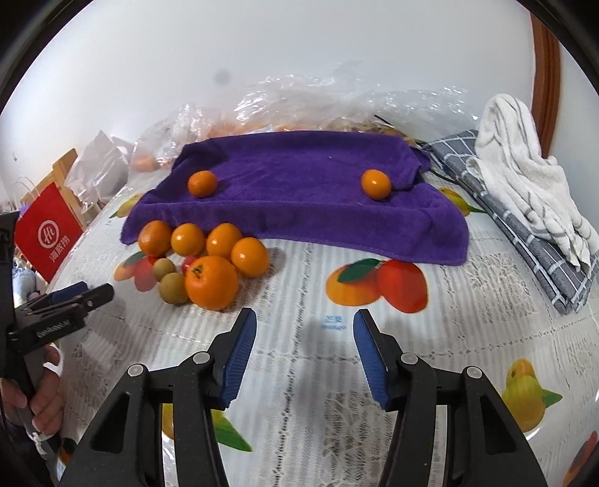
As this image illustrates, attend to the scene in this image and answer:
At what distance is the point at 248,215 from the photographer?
20.5 centimetres

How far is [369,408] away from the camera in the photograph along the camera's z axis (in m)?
0.113

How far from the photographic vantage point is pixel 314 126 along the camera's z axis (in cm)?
34.5

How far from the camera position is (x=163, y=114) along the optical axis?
0.429 metres

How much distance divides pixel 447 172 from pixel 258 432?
1.267 feet

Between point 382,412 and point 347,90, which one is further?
point 347,90

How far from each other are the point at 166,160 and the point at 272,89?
0.242m

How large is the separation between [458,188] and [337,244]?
0.727 feet

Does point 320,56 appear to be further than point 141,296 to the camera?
Yes

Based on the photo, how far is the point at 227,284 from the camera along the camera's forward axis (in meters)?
0.158

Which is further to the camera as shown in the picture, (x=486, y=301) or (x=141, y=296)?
(x=141, y=296)

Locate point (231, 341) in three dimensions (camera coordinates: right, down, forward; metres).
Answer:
(-0.026, 0.031, 0.077)

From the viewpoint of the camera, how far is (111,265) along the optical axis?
8.45 inches

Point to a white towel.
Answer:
(524,180)

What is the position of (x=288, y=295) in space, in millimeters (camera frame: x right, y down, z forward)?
(-12, 31, 177)

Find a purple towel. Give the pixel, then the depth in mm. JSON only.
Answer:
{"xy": [300, 187], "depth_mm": 271}

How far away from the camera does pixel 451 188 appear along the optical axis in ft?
0.882

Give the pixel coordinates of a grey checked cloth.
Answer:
(554, 262)

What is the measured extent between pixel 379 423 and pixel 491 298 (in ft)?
0.466

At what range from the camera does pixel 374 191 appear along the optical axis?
23.2 cm
